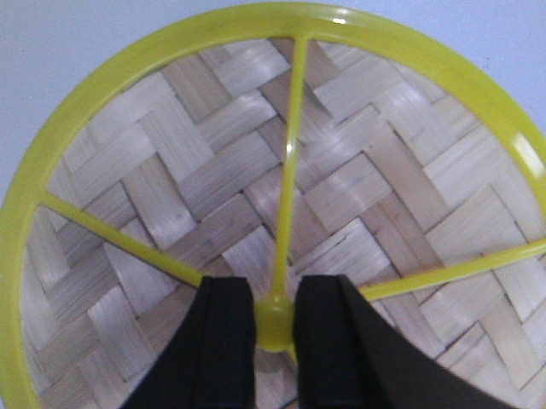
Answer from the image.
Now find how far point <405, 135> is from the hub at <275, 324>. (Unit: centimetres) Digits only.
Answer:
8.0
Please determine how far apart point <512, 365> and point <107, 104> are. (Unit: centimetres) Digits only.
Answer:
16.6
Along the viewing direction, how far away is point <413, 337>? (Unit: centimetres) Digits only.
Answer:
13.7
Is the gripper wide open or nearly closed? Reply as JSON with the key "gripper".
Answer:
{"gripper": "nearly closed"}
Is the hub at <275, 324> more than 20 cm from where the picture was taken?
Answer:
No.
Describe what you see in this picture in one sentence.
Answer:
Dark gripper fingers are at the centre of a yellow ring with spokes, in front of a woven surface of pale and brownish strips.
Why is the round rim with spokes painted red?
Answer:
The rim is yellow, not red.
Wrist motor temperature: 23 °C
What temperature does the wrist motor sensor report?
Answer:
The wrist motor sensor reports 23 °C.
